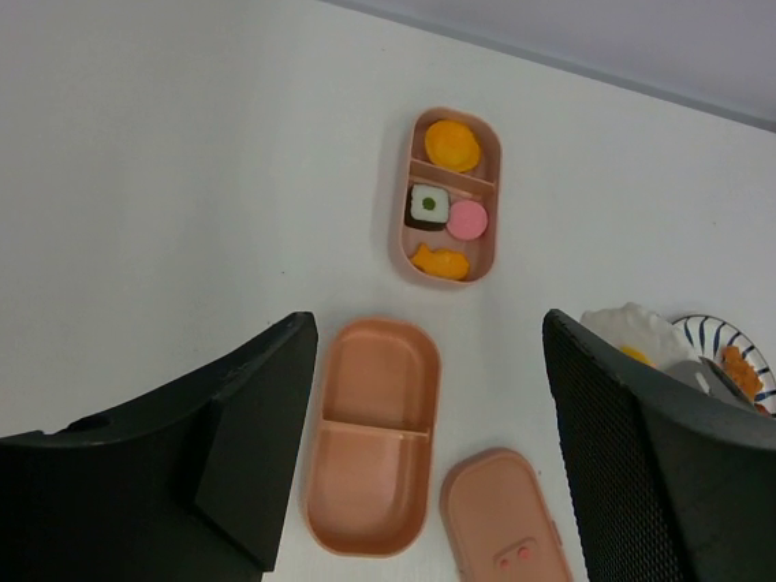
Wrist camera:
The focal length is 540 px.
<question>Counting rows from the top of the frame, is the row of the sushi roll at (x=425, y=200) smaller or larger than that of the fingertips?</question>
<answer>Smaller.</answer>
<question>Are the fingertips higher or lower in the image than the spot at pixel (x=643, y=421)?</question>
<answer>Higher.</answer>
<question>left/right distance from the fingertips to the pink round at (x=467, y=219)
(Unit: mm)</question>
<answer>Right: 43 mm.</answer>
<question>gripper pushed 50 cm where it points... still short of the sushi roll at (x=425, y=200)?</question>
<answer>No.</answer>
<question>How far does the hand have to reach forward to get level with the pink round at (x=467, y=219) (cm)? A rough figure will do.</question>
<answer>About 30 cm.</answer>
